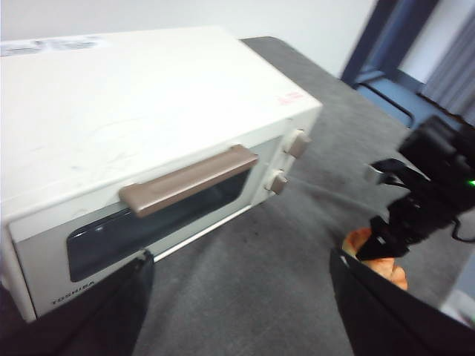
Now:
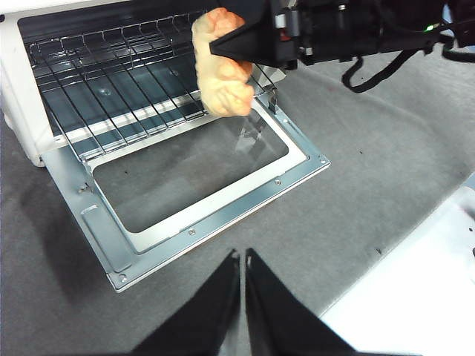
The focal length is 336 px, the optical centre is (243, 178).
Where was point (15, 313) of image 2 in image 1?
out of view
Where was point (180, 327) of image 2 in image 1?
on the gripper
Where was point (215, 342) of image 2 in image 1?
on the gripper
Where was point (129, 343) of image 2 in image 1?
out of view
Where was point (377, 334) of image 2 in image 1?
out of view
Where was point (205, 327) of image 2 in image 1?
on the gripper
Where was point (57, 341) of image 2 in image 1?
out of view
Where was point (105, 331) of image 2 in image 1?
out of view
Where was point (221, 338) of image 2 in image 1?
on the gripper
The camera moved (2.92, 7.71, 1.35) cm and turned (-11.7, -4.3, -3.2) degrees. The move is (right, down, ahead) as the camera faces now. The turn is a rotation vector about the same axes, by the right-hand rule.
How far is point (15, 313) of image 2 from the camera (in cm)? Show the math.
Same point in image 1: out of view, so can't triangulate
Estimated depth ≈ 29.8 cm
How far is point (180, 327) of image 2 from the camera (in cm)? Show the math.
Same point in image 1: it moves with the camera, so can't triangulate
Estimated depth ≈ 7.3 cm
